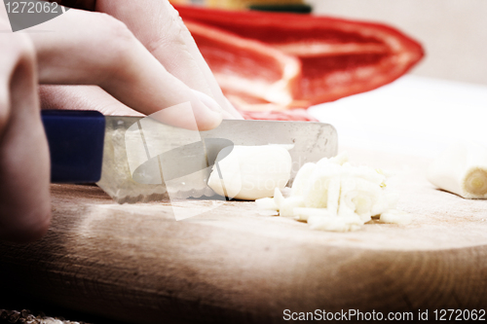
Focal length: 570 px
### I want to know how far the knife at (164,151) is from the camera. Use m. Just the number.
0.196

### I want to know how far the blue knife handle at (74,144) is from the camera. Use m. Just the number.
0.160

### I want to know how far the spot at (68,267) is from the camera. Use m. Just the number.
0.162

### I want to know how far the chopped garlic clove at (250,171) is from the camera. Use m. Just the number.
0.205

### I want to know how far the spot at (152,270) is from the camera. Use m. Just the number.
0.154

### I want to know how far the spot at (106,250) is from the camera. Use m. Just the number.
0.160

